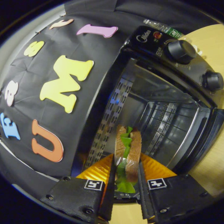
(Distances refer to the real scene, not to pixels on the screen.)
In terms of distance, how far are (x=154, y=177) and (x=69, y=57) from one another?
28.29 inches

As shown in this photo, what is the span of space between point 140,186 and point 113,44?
70.9 cm

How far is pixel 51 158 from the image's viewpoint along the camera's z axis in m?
0.554

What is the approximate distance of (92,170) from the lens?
0.092 metres

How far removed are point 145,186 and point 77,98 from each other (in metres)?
0.546

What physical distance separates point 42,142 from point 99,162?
67.3 centimetres

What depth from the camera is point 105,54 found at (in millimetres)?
502

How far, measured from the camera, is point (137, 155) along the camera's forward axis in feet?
0.362

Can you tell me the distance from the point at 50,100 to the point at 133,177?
63.6cm

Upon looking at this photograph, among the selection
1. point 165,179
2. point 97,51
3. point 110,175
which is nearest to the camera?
point 165,179

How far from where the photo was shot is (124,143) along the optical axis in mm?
122

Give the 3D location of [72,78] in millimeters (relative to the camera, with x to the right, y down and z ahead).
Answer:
(-233, -222, 524)

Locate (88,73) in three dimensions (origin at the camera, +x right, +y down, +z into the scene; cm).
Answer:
(-13.6, -24.7, 51.8)

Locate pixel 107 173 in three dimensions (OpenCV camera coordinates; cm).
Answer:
(-0.7, 7.3, 8.8)

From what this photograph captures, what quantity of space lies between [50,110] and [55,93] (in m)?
0.124

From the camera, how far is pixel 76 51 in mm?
503

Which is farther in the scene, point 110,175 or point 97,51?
point 97,51

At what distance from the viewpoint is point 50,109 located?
54.4 cm

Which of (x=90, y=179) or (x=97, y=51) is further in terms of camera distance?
(x=97, y=51)

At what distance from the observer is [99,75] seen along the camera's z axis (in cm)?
51.8

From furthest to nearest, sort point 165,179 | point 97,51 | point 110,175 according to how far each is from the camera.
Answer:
point 97,51
point 110,175
point 165,179

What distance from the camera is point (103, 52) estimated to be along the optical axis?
1.641ft

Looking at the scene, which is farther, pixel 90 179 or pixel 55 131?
pixel 55 131
